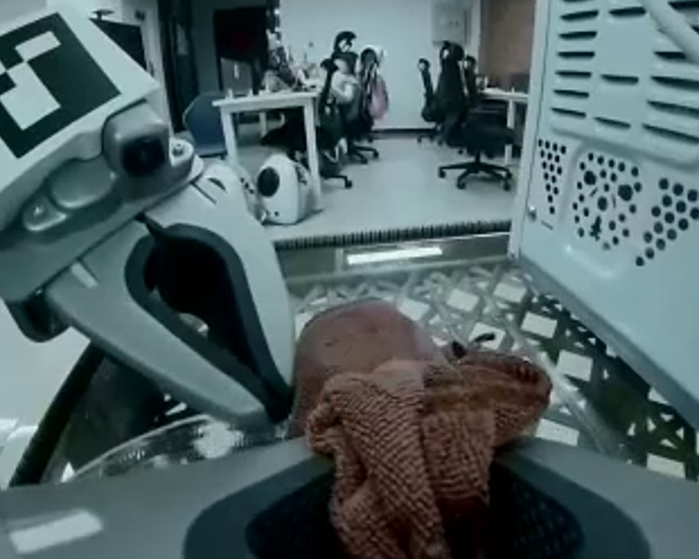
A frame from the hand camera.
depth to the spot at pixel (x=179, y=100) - 437 cm.
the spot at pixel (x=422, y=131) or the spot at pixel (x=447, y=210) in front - The spot at pixel (x=447, y=210).
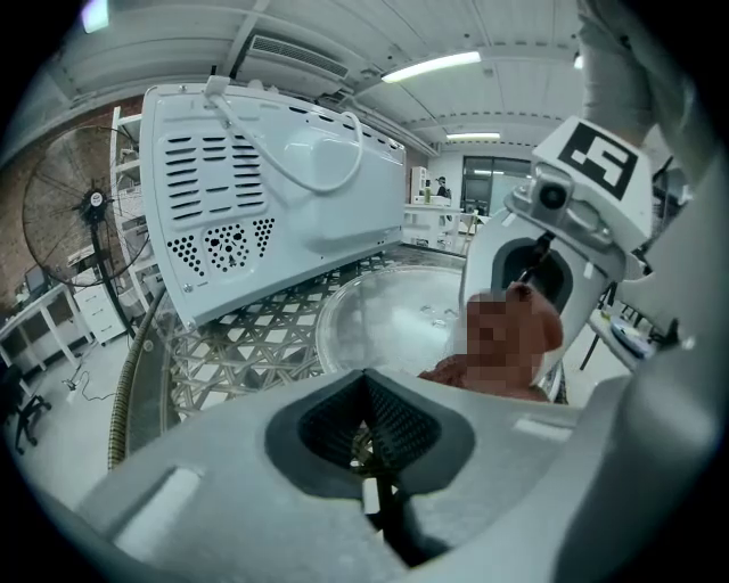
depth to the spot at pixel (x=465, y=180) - 404 cm.
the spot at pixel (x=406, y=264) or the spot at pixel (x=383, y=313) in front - The spot at pixel (x=383, y=313).
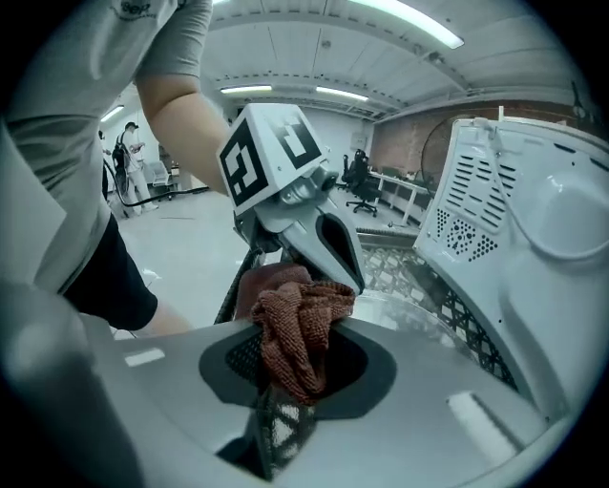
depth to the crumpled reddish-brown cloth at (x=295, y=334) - 8 cm.
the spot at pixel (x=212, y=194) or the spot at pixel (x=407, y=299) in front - The spot at pixel (x=407, y=299).
